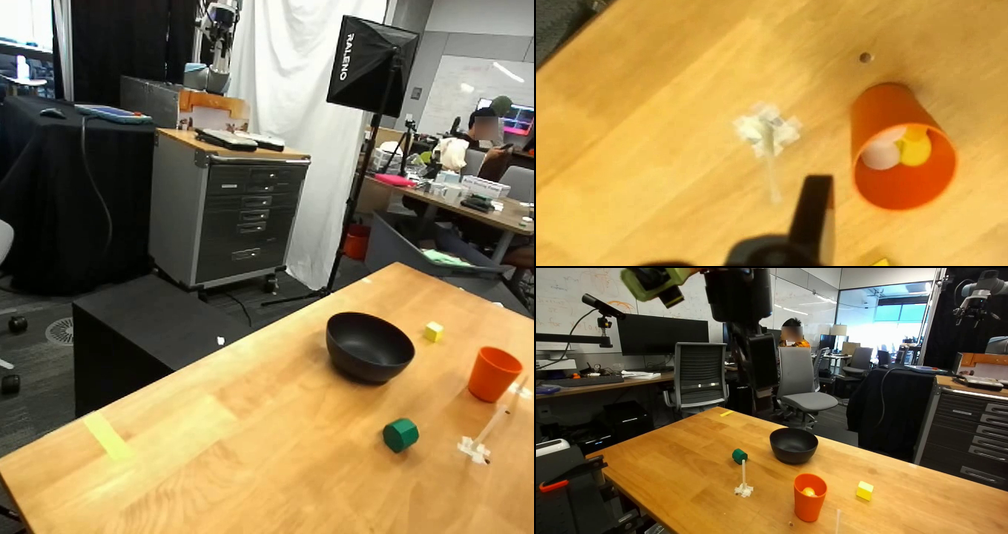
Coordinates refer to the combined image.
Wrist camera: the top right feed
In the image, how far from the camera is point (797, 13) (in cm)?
46.0

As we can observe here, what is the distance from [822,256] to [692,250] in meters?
0.462

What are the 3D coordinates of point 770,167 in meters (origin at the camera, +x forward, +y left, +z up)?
(0.455, 0.000, -0.025)

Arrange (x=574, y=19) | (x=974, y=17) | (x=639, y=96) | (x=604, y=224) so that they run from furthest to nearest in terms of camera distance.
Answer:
1. (x=574, y=19)
2. (x=604, y=224)
3. (x=639, y=96)
4. (x=974, y=17)

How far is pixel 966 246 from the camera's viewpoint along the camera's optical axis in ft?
1.923

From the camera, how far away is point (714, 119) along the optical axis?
1.661ft

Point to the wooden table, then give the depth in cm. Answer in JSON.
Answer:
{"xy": [593, 171], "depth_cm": 53.1}

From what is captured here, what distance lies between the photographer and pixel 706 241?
57.2 centimetres

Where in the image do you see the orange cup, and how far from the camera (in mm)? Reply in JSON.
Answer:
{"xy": [883, 108], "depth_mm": 448}

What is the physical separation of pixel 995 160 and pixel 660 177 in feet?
0.947

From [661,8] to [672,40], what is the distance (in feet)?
0.082

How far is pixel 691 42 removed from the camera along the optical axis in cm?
47.2

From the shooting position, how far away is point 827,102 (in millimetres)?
499

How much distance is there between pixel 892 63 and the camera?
481mm

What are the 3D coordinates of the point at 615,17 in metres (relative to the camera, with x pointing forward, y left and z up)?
(0.462, 0.108, 0.082)

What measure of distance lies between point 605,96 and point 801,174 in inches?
6.59

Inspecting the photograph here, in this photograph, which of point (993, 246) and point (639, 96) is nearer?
point (639, 96)

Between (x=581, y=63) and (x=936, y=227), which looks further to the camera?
(x=936, y=227)

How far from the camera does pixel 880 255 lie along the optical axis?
0.588m
